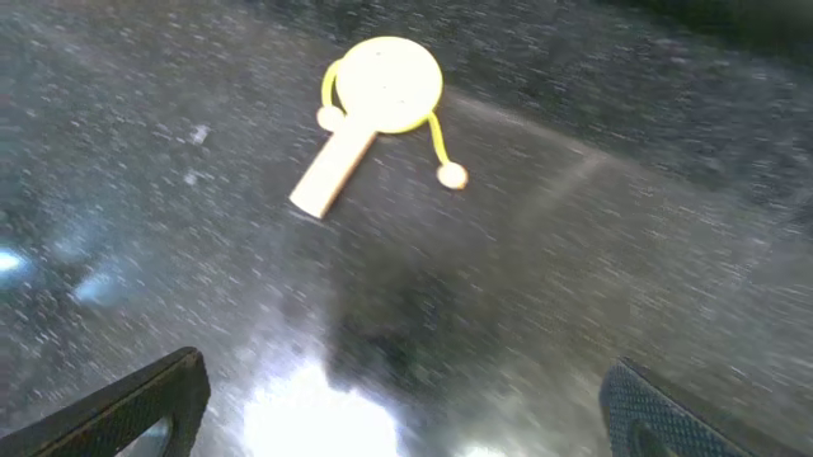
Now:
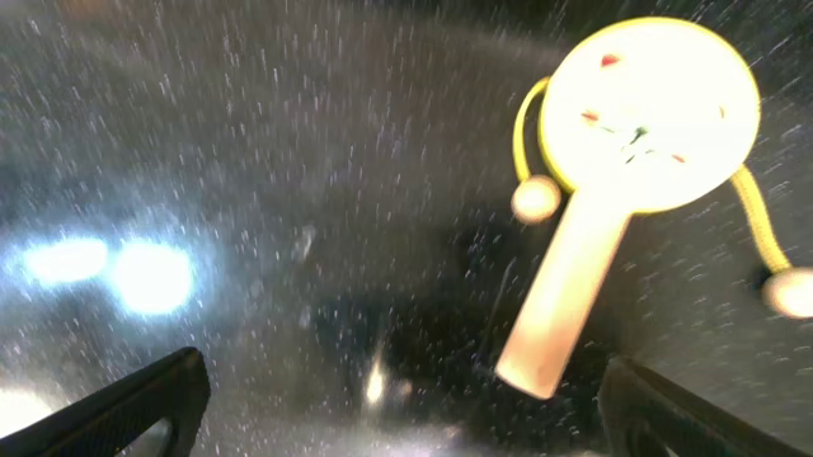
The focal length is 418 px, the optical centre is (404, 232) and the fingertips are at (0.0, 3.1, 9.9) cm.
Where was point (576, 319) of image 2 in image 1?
[338, 178]
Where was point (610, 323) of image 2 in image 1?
[364, 190]
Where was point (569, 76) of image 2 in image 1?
[355, 58]
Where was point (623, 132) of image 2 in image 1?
[377, 87]
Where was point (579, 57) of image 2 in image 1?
[360, 50]
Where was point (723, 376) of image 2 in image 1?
[416, 222]
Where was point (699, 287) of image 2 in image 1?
[410, 174]
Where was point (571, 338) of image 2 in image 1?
[333, 187]
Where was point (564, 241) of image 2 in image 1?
[337, 138]
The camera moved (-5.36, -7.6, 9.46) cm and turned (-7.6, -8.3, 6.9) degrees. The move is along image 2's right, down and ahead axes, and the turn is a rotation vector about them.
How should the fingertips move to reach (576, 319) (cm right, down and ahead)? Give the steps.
Match in image 1: (338, 178)
Lens distortion: small
Without the rotation = (338, 178) rotated by (7.6, 8.3, -6.9) degrees = (389, 126)
Shift in y = 126 - 319 = -193 px
Pixels from centre = 126 - 232 = -106 px
Depth = (focal length × move down - pixels from centre × move ahead) / shift = (418 × (-7.6) - (-106) × 9.46) / (-193) = (-3176.8 - (-1002.76)) / (-193) = -2174.04 / (-193) = 11.3 cm
Right of the camera = (x - centre x) × depth / focal length = (576 - 404) × 11.3 / 418 = 4.6 cm
Down from the camera = (y - centre y) × depth / focal length = (319 - 232) × 11.3 / 418 = 2.4 cm
From the fingertips = (right, down, depth) - fingertips = (4.6, 2.4, 11.3) - (0.0, 3.1, 9.9) = (4.6, -0.7, 1.4) cm
Would closing now pinch that exact spot? no
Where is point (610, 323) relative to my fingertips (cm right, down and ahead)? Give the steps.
Match in image 1: (364, 190)
Lens distortion: small
Without the rotation = (364, 190) rotated by (7.6, 8.3, -6.9) degrees = (416, 135)
Shift in x = 416 - 610 = -194 px
Pixels from centre = 416 - 404 = 12 px
Depth = (focal length × move right - pixels from centre × move ahead) / shift = (418 × (-5.36) - 12 × 9.46) / (-194) = (-2240.48 - 113.52) / (-194) = -2354 / (-194) = 12.1 cm
Right of the camera = (x - centre x) × depth / focal length = (610 - 404) × 12.1 / 418 = 6.0 cm
Down from the camera = (y - centre y) × depth / focal length = (323 - 232) × 12.1 / 418 = 2.6 cm
From the fingertips = (right, down, depth) - fingertips = (6.0, 2.6, 12.1) - (0.0, 3.1, 9.9) = (6.0, -0.5, 2.2) cm
Would closing now pinch that exact spot? no
